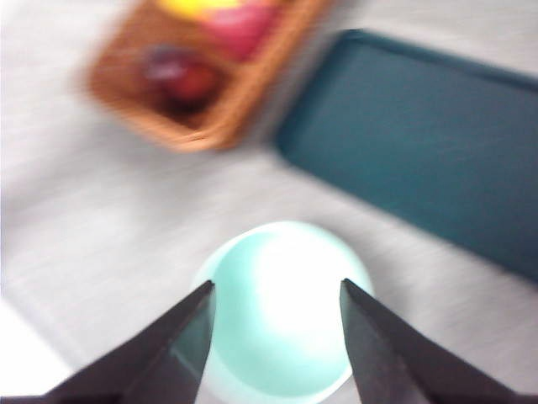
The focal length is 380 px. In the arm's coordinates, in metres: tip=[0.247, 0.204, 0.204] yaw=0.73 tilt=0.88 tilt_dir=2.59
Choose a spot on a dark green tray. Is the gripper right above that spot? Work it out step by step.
Dark green tray: at (426, 134)
Going straight down, the gripper lands at: (355, 348)
Gap right in the image ≈ 0.074 m
Gap up in the image ≈ 0.166 m
Image right, in the arm's axes = (cos(yaw), sin(yaw)) = (cos(0.73), sin(0.73)) = (0.745, 0.667)
Image up, in the arm's axes = (-sin(yaw), cos(yaw)) = (-0.667, 0.745)
Move = gap right × image right + gap up × image up = 0.074 × (0.745, 0.667) + 0.166 × (-0.667, 0.745) = (-0.056, 0.173) m
Target = tip + move = (0.247, 0.204) + (-0.056, 0.173) = (0.191, 0.377) m
Length of the move = √((-0.056)² + 0.173²) = 0.182 m
Lined up (within 0.02 m)? 0.182 ≥ 0.02, so no
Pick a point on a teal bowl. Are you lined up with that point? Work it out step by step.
Teal bowl: at (277, 353)
Going straight down, the gripper lands at: (355, 348)
Gap right in the image ≈ -0.060 m
Gap up in the image ≈ -0.003 m
Image right, in the arm's axes = (cos(yaw), sin(yaw)) = (cos(0.73), sin(0.73)) = (0.745, 0.667)
Image up, in the arm's axes = (-sin(yaw), cos(yaw)) = (-0.667, 0.745)
Move = gap right × image right + gap up × image up = -0.060 × (0.745, 0.667) + (-0.003) × (-0.667, 0.745) = (-0.043, -0.042) m
Target = tip + move = (0.247, 0.204) + (-0.043, -0.042) = (0.204, 0.162) m
Length of the move = √((-0.043)² + (-0.042)²) = 0.060 m
Lined up (within 0.02 m)? 0.060 ≥ 0.02, so no
